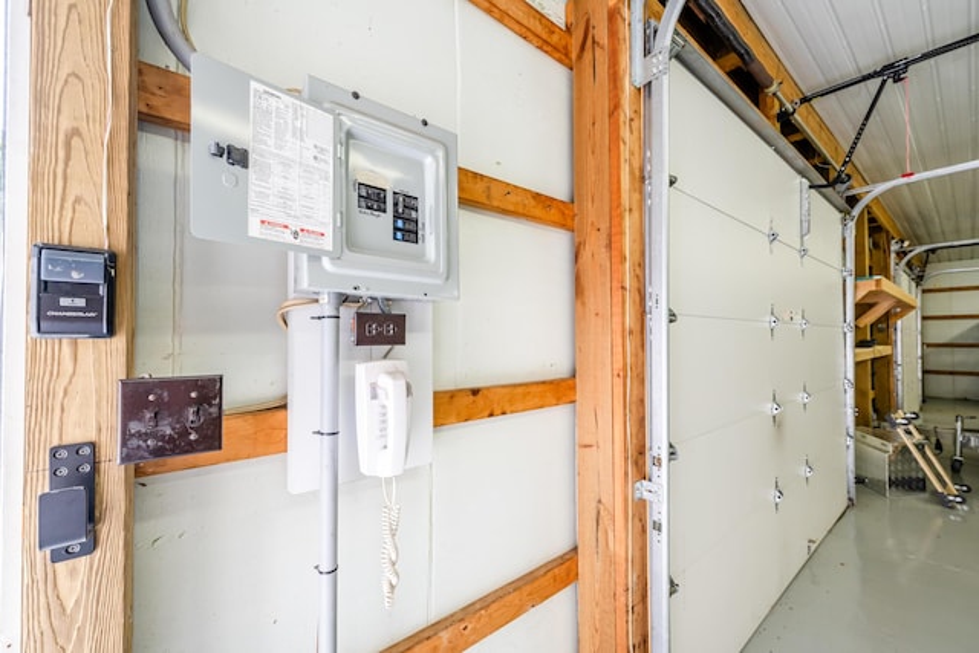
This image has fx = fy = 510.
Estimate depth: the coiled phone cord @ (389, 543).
1.028 m

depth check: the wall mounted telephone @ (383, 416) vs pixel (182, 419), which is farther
the wall mounted telephone @ (383, 416)

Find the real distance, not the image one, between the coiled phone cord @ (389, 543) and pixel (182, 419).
0.465 m

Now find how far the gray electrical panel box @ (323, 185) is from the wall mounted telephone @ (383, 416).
0.440 m

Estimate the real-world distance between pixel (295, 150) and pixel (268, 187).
0.083 m

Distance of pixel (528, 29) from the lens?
1.509 m

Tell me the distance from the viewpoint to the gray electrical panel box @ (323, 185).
0.871 m

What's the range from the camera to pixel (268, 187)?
0.813 m

